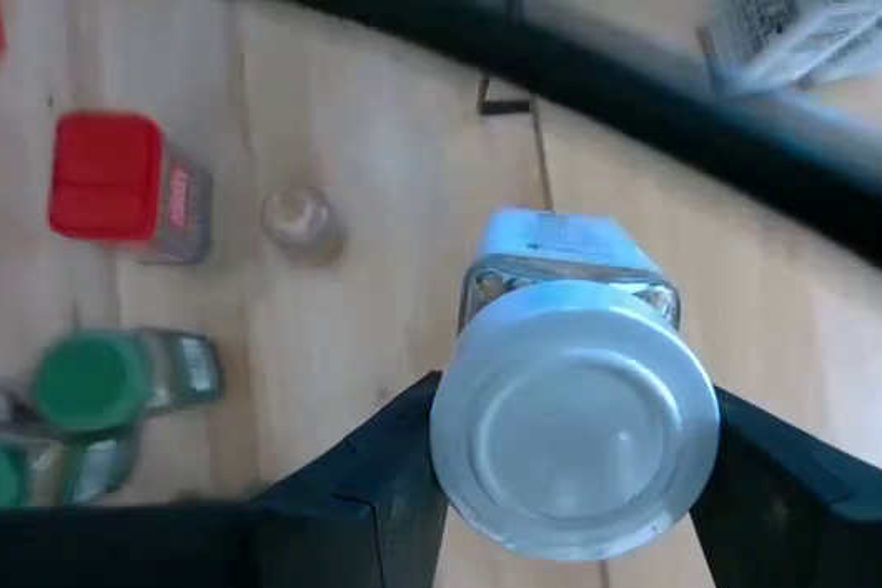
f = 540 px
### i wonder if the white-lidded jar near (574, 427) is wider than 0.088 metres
no

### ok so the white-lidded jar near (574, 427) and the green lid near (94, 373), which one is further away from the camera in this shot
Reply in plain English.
Probably the green lid.

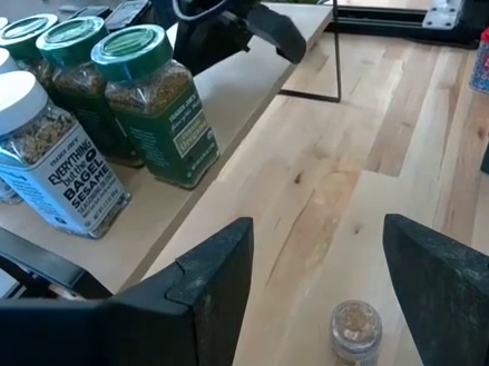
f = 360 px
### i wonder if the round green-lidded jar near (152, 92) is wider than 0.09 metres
no

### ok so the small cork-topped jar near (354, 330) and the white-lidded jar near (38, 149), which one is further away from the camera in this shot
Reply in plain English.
Probably the small cork-topped jar.

